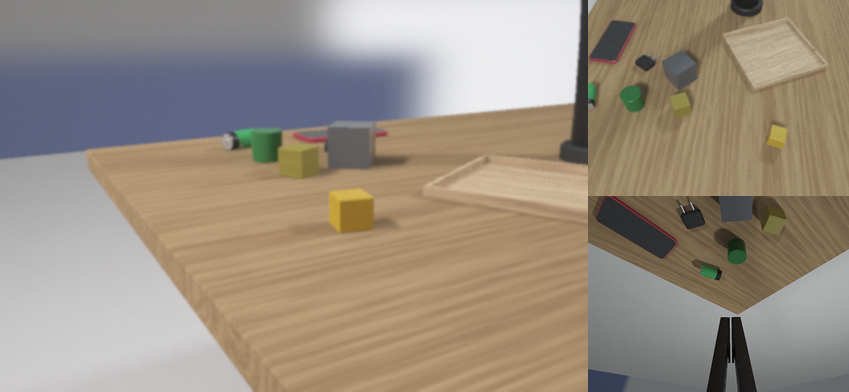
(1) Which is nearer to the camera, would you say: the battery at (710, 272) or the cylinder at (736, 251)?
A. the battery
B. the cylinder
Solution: B
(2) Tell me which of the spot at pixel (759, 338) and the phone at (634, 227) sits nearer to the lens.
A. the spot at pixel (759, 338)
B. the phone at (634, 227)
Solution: B
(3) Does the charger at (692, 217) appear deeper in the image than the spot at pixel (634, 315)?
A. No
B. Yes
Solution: A
